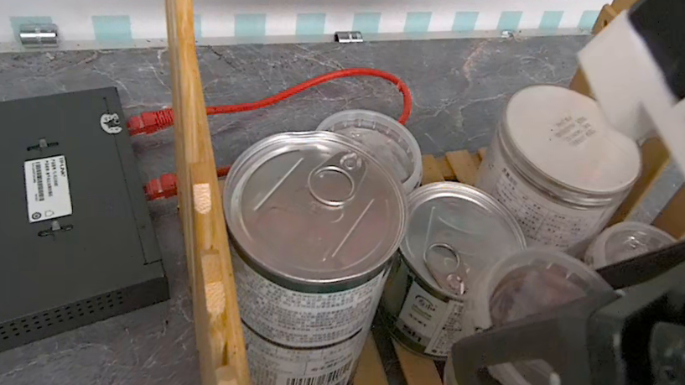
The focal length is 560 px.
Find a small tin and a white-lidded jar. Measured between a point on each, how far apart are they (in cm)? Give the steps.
Small tin: at (463, 231), depth: about 31.5 cm
White-lidded jar: at (557, 164), depth: about 30.6 cm
Gap in the image plane: about 6.1 cm
Depth gap = 31.5 - 30.6 = 0.9 cm
Straight-line distance = sqrt(gap in the image plane^2 + depth gap^2) = sqrt(6.1^2 + 0.9^2) = 6.2 cm
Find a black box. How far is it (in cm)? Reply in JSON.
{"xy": [54, 244], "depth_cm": 31.3}
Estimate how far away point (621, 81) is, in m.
0.166
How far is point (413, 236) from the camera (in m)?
0.301
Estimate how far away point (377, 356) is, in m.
0.322
